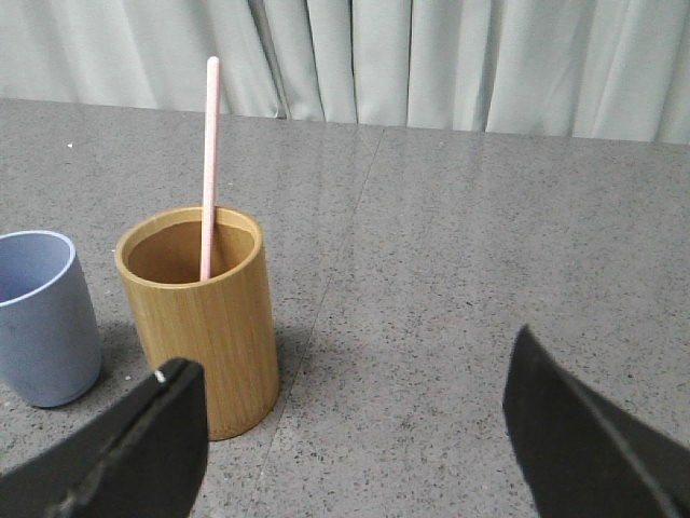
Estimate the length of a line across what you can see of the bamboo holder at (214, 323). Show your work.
Real span ≈ 14.9 cm
Opposite edges: (176, 209), (247, 429)
Span in the image = √((247 − 176)² + (429 − 209)²) = 231 px
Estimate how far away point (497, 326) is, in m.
0.43
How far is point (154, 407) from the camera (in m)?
0.09
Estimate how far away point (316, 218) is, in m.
0.56
